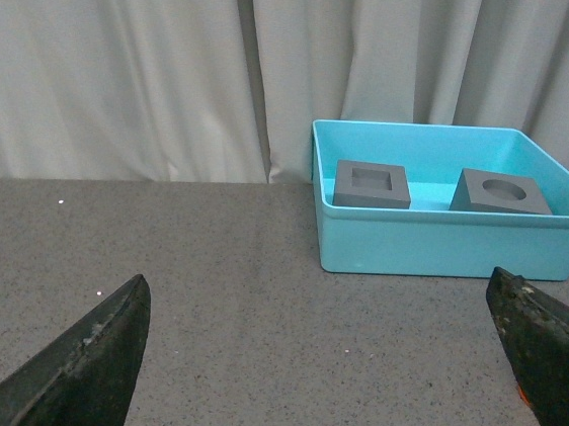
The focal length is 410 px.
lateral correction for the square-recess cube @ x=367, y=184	Right
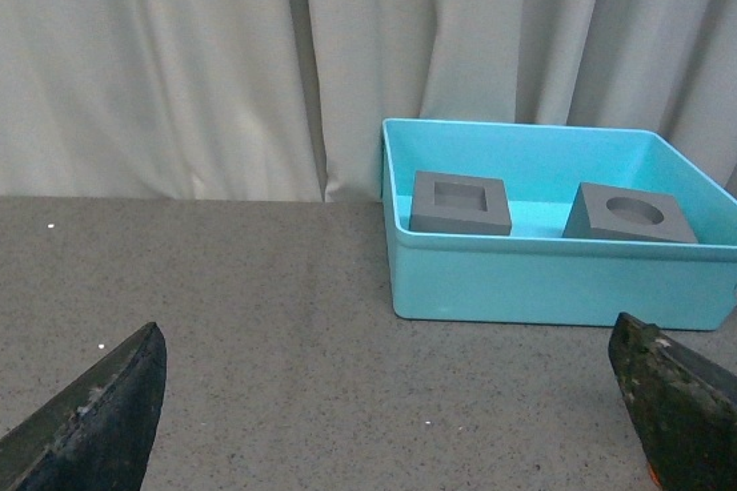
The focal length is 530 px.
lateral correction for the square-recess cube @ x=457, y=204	Right
